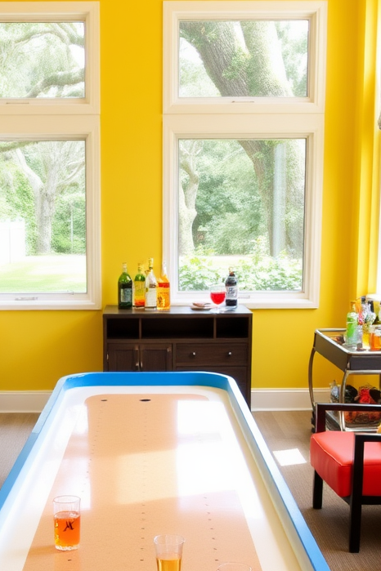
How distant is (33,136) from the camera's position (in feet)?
23.6

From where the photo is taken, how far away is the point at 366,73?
23.2 ft

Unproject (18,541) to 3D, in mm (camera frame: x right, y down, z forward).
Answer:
(-429, 637, 2330)

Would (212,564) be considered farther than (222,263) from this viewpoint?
No

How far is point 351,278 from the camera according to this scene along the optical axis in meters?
7.30

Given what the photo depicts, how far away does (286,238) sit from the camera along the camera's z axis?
7460 millimetres

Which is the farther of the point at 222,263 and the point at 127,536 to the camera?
the point at 222,263

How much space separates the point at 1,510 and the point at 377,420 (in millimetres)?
3452

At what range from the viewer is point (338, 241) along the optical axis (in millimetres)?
7375

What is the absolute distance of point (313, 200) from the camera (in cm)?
734

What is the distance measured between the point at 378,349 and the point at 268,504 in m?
3.19

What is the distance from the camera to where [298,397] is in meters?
7.45

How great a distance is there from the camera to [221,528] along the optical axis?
2428 millimetres

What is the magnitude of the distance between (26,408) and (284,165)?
269cm

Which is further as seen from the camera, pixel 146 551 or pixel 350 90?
pixel 350 90

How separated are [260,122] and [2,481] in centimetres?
331

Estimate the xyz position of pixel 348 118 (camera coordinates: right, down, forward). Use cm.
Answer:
(114, -120, 730)

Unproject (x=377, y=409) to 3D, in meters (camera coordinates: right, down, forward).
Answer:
(1.01, 0.68, 5.24)

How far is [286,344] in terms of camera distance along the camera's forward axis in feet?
24.3

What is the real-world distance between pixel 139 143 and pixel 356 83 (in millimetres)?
1615

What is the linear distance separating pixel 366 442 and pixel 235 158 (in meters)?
3.30
